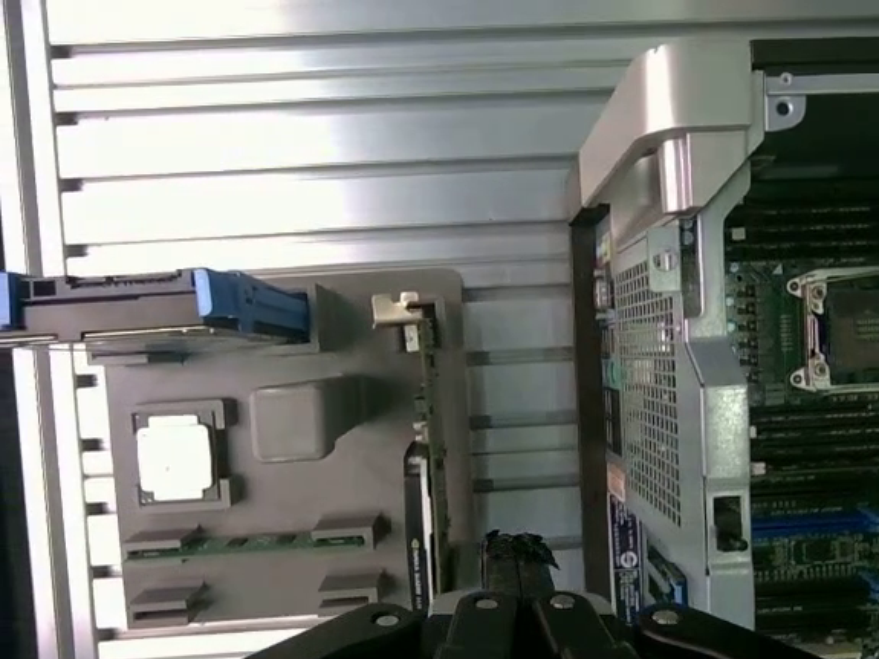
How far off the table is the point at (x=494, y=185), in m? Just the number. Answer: 0.000
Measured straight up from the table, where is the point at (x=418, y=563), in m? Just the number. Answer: 0.078
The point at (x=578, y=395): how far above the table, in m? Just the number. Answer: 0.015
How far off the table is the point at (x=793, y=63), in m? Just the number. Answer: 0.167
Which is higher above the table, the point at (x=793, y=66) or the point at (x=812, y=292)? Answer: point at (x=793, y=66)
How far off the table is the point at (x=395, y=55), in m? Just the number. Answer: 0.000
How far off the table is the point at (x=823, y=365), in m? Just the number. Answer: 0.022
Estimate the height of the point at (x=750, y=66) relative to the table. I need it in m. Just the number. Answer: 0.167
